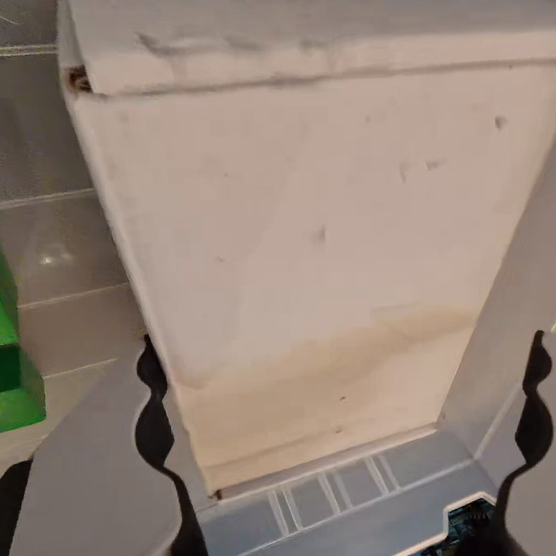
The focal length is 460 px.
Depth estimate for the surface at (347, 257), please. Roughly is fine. About 12 centimeters.
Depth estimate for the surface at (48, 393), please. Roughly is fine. About 19 centimeters.
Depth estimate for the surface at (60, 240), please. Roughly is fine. About 15 centimeters.
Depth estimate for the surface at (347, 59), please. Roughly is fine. About 9 centimeters.
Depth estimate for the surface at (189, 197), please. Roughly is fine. About 10 centimeters.
